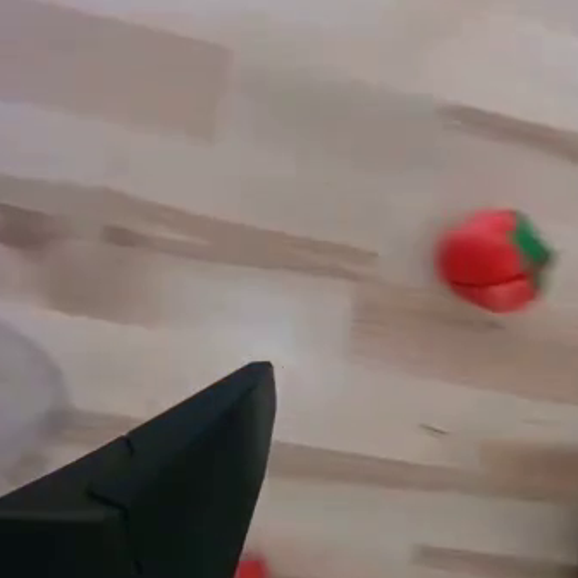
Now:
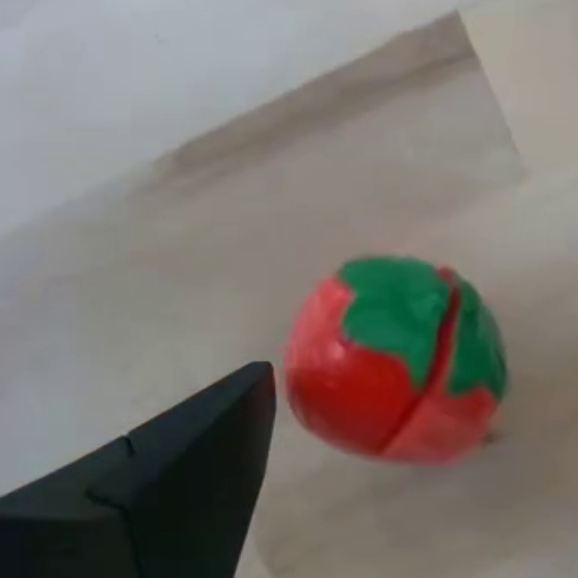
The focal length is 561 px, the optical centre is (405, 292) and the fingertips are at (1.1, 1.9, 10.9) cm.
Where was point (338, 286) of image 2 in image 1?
[511, 217]
